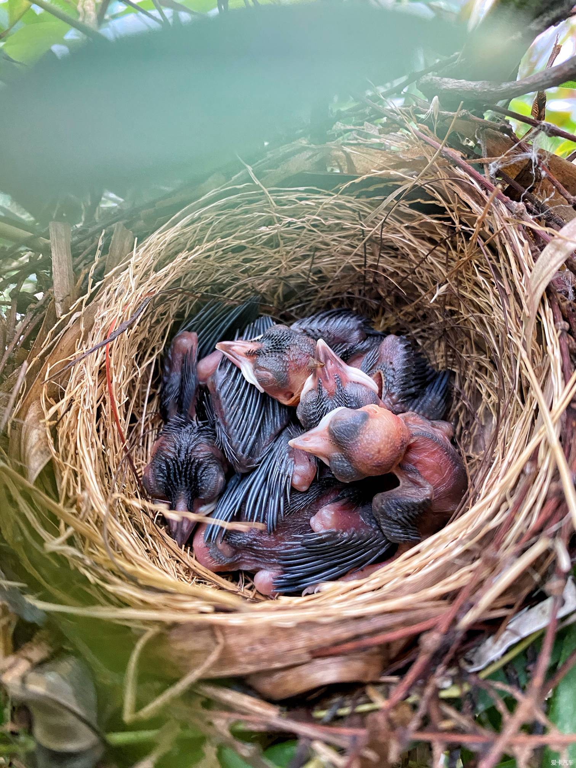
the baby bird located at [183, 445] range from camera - 108 millimeters
